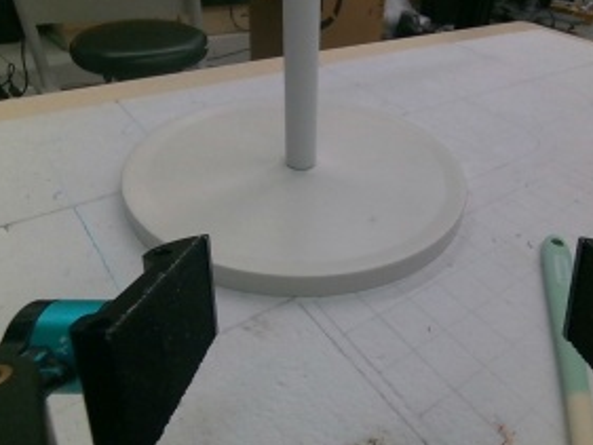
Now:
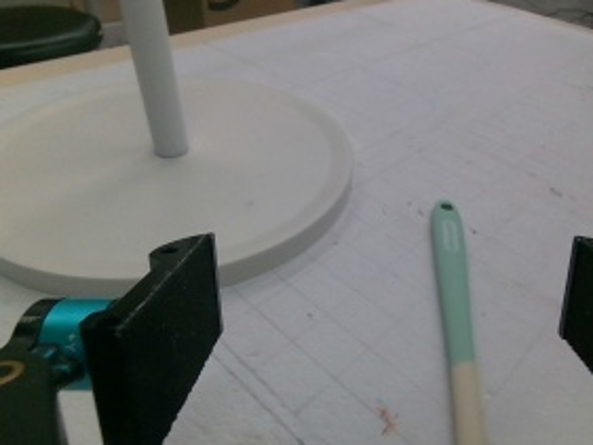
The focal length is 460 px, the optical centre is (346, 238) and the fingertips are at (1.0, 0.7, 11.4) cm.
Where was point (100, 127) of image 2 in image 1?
[237, 137]
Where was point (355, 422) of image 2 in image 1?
[474, 433]
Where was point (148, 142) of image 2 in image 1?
[281, 153]
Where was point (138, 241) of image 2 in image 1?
[277, 244]
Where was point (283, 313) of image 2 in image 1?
[405, 323]
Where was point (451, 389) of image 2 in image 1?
[566, 417]
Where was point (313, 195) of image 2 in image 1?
[430, 217]
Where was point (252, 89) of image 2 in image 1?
[368, 113]
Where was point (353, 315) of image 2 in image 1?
[469, 334]
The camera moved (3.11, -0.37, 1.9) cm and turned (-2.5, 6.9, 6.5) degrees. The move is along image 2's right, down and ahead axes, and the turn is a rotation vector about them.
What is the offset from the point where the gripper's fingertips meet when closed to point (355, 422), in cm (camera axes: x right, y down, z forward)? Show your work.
In image 1: (474, 433)
Lens distortion: small
With the camera's turn undone = (474, 433) rotated by (2.5, -6.9, -6.5) degrees = (433, 393)
Disparity in x = 433 - 355 = 78 px
Pixels from centre = 433 - 346 = 87 px
Depth = (focal length × move right - pixels from centre × move ahead) / disparity = (460 × 3.11 - 87 × 1.9) / 78 = (1430.6 - 165.3) / 78 = 1265.3 / 78 = 16.2 cm
Right of the camera = (x - centre x) × depth / focal length = (355 - 346) × 16.2 / 460 = 0.3 cm
Down from the camera = (y - centre y) × depth / focal length = (422 - 238) × 16.2 / 460 = 6.5 cm
Offset = (right, down, depth) - fingertips = (0.3, 6.5, 16.2) - (1.0, 0.7, 11.4) = (-0.7, 5.8, 4.8) cm
Between the fingers? no
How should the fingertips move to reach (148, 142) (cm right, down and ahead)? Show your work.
In image 1: (281, 153)
Lens distortion: small
With the camera's turn undone = (281, 153) rotated by (2.5, -6.9, -6.5) degrees = (212, 141)
Disparity in x = 212 - 148 = 64 px
Pixels from centre = 212 - 346 = -134 px
Depth = (focal length × move right - pixels from centre × move ahead) / disparity = (460 × 3.11 - (-134) × 1.9) / 64 = (1430.6 - (-254.6)) / 64 = 1685.2 / 64 = 26.3 cm
Right of the camera = (x - centre x) × depth / focal length = (148 - 346) × 26.3 / 460 = -11.3 cm
Down from the camera = (y - centre y) × depth / focal length = (142 - 238) × 26.3 / 460 = -5.5 cm
Offset = (right, down, depth) - fingertips = (-11.3, -5.5, 26.3) - (1.0, 0.7, 11.4) = (-12.3, -6.2, 14.9) cm
Between the fingers? no
